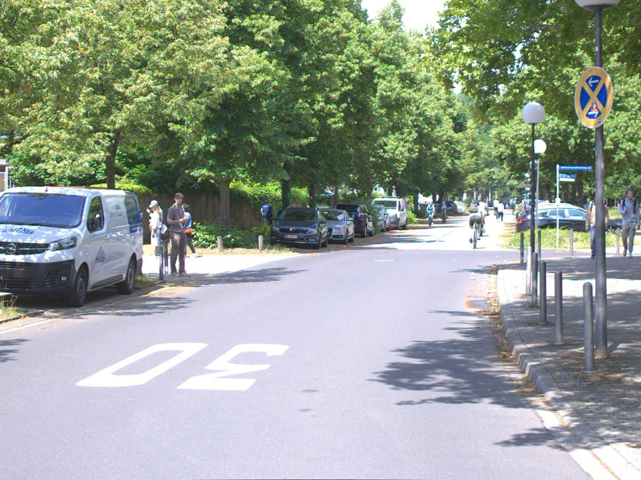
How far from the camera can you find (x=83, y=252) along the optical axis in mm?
21409

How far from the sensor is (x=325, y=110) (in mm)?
51886

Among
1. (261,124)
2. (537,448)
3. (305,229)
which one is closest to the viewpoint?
(537,448)

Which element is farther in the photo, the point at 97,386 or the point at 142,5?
the point at 142,5

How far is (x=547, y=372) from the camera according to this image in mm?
12209

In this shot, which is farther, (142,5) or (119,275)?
(142,5)

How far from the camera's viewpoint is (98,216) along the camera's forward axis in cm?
2225

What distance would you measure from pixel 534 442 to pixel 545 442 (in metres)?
0.08

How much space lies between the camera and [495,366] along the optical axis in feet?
44.2

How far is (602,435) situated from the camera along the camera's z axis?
9314mm

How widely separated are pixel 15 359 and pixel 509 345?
216 inches

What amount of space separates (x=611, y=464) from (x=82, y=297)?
14.5 metres

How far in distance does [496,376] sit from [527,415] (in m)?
2.49

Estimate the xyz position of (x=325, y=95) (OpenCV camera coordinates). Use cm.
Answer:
(19, -541, 5166)

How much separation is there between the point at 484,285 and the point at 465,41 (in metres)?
5.57

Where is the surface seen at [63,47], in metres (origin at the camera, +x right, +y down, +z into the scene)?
(-3.42, -2.55, 18.22)

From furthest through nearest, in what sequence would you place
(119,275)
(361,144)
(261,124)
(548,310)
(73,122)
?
1. (361,144)
2. (261,124)
3. (73,122)
4. (119,275)
5. (548,310)

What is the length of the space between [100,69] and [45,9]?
609 centimetres

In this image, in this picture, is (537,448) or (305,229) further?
(305,229)

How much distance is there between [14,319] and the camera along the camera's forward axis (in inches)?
736

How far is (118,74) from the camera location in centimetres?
2555

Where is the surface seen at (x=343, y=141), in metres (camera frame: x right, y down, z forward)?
(0.94, -3.97, 55.29)

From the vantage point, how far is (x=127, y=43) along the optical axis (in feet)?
83.4
